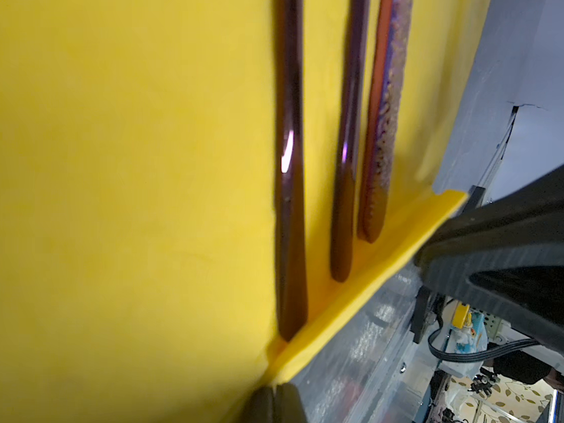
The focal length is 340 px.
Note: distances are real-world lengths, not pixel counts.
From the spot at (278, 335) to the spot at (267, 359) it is 0.6 centimeters.
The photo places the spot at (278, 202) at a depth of 7.0 centimeters.
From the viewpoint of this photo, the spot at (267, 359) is 8.7 centimeters away.
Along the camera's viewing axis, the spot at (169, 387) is 5.9 centimeters out.
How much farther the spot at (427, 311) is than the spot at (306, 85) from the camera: 23.9 centimeters.
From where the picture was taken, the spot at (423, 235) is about 13.0 centimeters away.
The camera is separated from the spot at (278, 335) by 8.9 centimeters.
